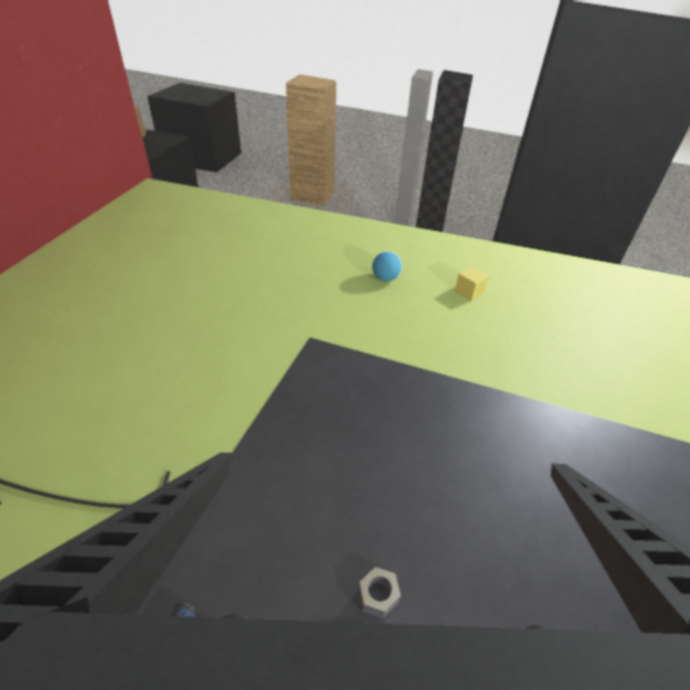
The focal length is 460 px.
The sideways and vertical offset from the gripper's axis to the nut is 0.6 centimetres left and 17.0 centimetres down.
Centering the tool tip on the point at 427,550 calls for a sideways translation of 2.4 centimetres right.
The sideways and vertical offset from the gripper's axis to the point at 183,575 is 15.0 centimetres left and 16.2 centimetres down.
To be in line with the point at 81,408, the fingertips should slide 28.8 centimetres left.
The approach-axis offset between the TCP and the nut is 16.2 centimetres.
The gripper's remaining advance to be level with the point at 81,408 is 27.1 centimetres.
